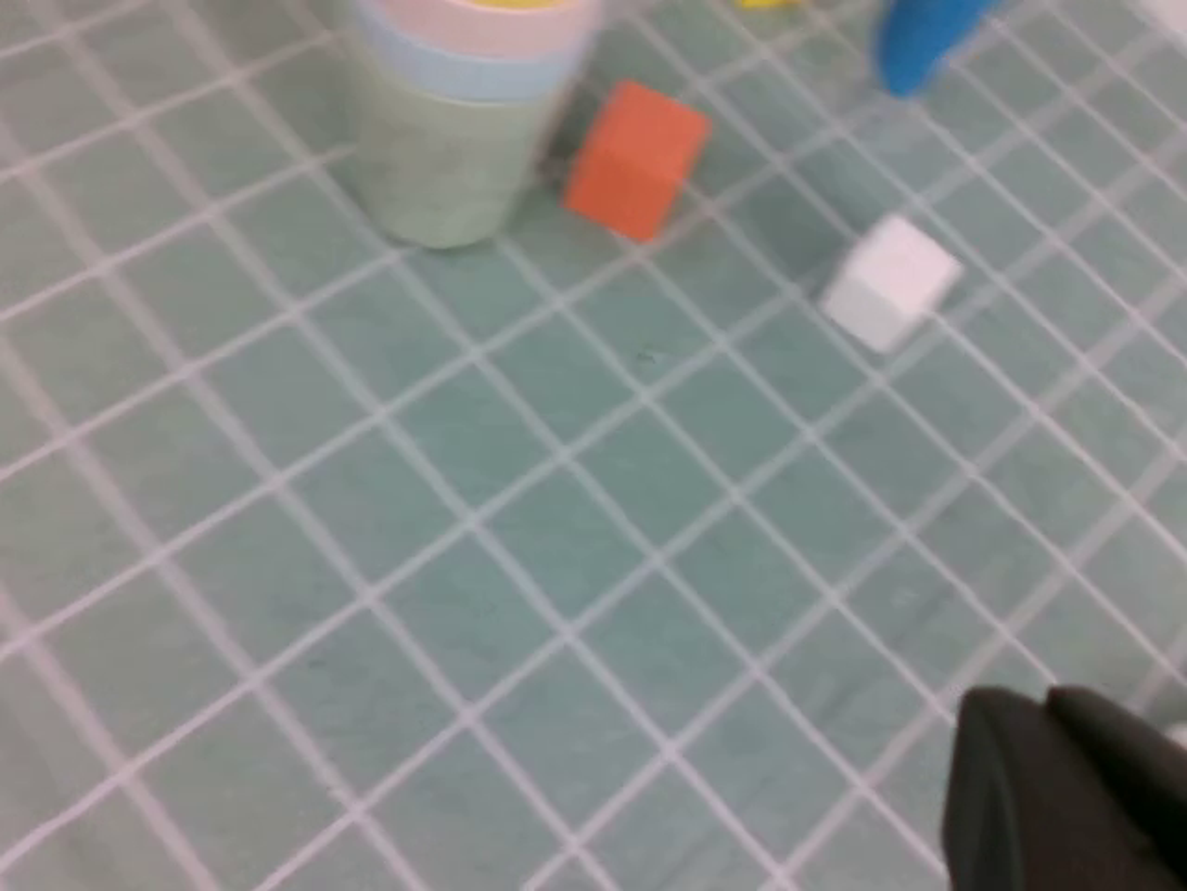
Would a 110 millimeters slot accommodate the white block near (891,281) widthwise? Yes
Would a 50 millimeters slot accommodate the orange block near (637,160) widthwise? Yes
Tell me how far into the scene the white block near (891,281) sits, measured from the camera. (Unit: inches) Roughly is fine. 16 inches
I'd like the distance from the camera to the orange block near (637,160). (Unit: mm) 407 millimeters
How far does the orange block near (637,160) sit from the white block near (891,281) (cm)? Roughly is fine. 10 centimeters
